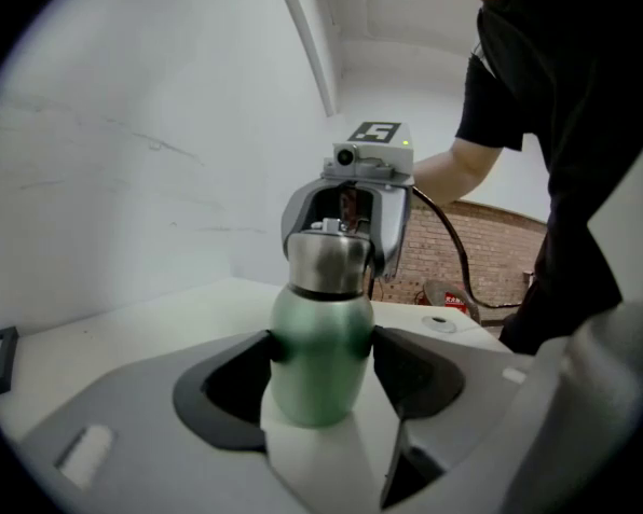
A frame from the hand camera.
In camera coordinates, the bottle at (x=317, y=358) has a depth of 3.7 inches.
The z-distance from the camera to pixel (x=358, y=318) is 3.9 inches.
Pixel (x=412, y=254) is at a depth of 61.3 inches.
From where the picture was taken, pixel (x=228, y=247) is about 16.2 inches away.
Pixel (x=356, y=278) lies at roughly 3.9 inches from the camera.
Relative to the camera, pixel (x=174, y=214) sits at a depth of 9.6 inches.
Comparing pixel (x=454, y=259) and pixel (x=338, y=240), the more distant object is pixel (x=454, y=259).
